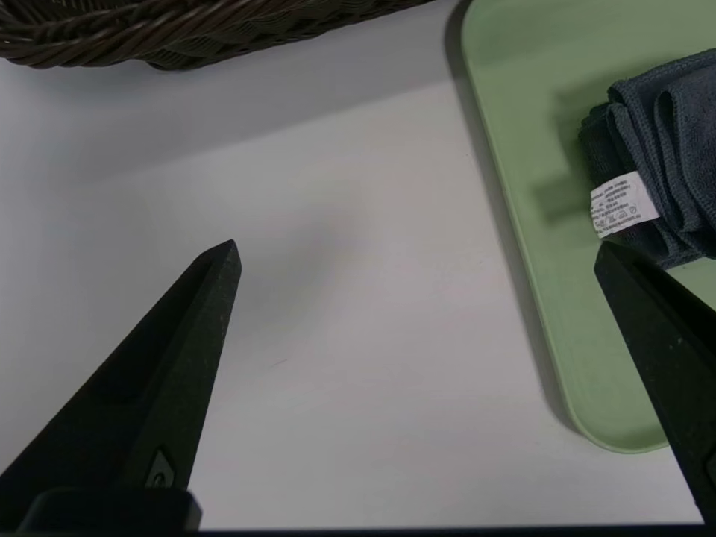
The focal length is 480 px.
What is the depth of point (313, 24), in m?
0.27
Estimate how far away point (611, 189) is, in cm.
23.3
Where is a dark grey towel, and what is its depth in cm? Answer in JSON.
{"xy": [692, 125], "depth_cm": 22.3}
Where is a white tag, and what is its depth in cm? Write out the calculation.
Location: (623, 207)
Edges: (590, 214), (647, 193)
Size in pixels = sqrt((647 - 590)**2 + (214 - 193)**2) = 61 px
Real size ~ 3.0 cm
Distance from the camera = focal length * real size / size in pixels = 480 * 3.0 / 61 = 23.6 cm
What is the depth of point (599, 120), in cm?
24.4
